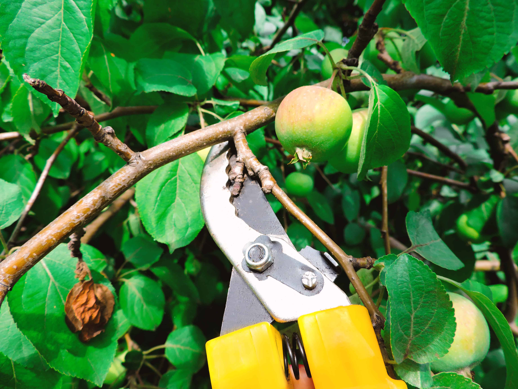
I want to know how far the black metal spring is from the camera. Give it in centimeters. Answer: about 16.0 cm
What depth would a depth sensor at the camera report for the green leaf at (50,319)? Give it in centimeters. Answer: about 20.3 cm
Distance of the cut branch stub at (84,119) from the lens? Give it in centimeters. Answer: about 14.8 cm
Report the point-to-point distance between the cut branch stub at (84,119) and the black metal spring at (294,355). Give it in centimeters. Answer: about 12.8 cm
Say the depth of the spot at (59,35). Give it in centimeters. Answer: about 17.4 cm
